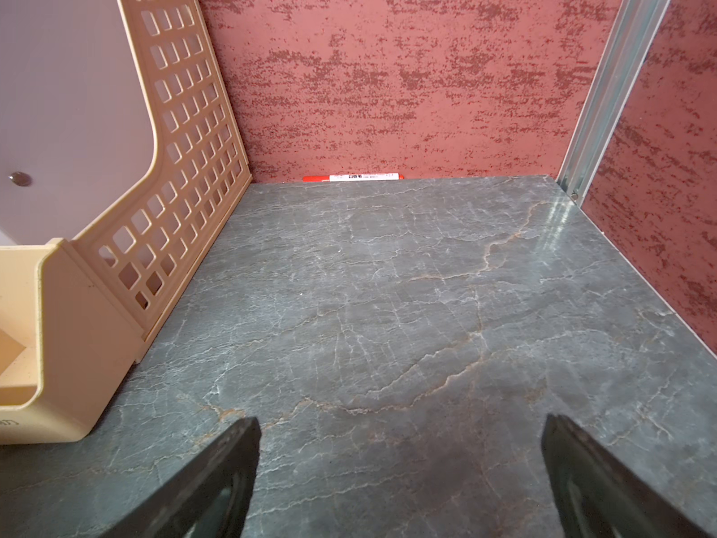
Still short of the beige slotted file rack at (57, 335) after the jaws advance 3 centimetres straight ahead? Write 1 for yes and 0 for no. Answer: 1
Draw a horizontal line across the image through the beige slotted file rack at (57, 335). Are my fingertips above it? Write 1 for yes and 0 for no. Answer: 0.
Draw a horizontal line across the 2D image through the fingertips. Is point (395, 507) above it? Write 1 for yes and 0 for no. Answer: 0.
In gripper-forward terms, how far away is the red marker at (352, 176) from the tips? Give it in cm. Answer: About 38.2 centimetres.
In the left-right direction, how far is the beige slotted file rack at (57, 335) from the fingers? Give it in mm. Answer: 188 millimetres to the left, approximately.
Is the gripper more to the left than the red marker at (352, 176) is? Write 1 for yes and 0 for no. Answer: 0
